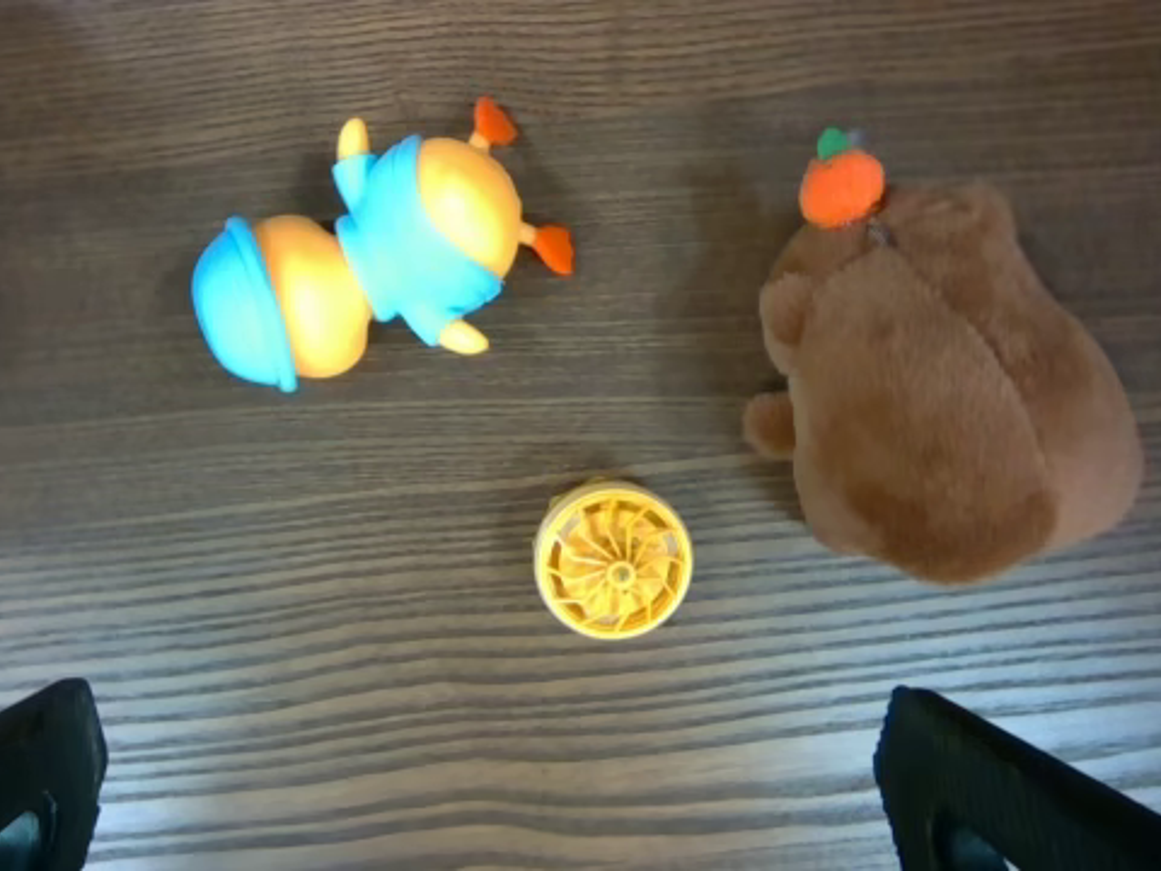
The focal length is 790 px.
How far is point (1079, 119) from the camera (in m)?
0.265
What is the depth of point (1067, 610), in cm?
28.0
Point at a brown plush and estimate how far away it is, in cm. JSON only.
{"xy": [951, 427], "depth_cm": 18.9}
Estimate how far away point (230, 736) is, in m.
0.282
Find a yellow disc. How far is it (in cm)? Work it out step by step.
Location: (613, 543)
Endpoints: (535, 560), (690, 560)
Apparent span = 690 − 535 = 155 px
Actual span ≈ 5.0 cm
Depth = focal length × actual span ÷ apparent span = 790 × 5.0 ÷ 155 = 25.5 cm
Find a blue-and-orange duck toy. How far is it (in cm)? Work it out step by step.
Location: (296, 286)
Endpoints: (194, 281), (521, 214)
Apparent span = √((521 − 194)² + (281 − 214)²) = 334 px
Actual span ≈ 9.8 cm
Depth = focal length × actual span ÷ apparent span = 790 × 9.8 ÷ 334 = 23.2 cm
